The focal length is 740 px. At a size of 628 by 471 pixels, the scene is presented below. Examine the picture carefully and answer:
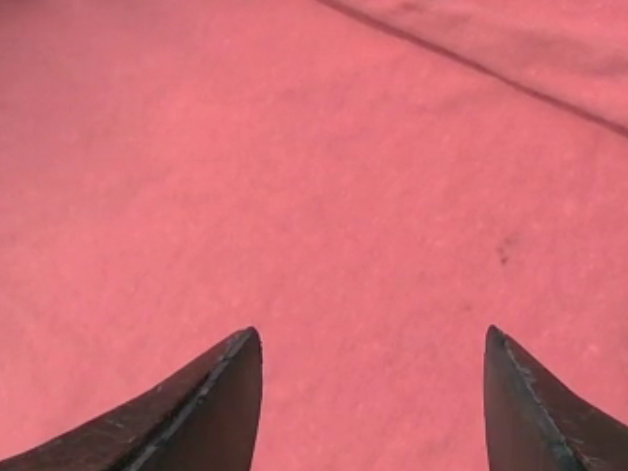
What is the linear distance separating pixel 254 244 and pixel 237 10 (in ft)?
0.371

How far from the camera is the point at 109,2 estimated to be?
38.5 centimetres

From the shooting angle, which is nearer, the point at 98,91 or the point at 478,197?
the point at 478,197

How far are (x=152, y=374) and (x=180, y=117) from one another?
0.121 m

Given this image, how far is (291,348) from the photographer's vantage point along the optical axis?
325 mm

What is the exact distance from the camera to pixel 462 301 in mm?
302

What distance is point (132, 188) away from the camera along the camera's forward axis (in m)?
0.365

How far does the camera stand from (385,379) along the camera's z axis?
0.308 meters

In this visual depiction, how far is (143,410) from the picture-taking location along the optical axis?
105mm

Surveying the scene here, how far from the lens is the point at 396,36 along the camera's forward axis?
1.076ft

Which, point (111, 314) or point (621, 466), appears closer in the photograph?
point (621, 466)

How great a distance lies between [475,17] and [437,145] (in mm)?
55

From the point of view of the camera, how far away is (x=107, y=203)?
0.368 m

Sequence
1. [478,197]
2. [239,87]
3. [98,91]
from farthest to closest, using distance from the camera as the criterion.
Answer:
1. [98,91]
2. [239,87]
3. [478,197]

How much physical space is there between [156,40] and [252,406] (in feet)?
0.889

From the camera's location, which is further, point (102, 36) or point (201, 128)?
point (102, 36)

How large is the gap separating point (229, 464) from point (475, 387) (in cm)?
19.1

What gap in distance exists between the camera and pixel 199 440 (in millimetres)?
105

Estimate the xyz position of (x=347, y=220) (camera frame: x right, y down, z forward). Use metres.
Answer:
(0.015, -0.006, 0.324)

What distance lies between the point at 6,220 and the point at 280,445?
0.183 metres

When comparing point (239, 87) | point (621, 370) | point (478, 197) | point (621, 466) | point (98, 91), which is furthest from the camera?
point (98, 91)

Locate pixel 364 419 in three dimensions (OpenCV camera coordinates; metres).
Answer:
(0.022, 0.078, 0.309)

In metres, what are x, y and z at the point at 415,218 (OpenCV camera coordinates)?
(0.044, -0.007, 0.314)
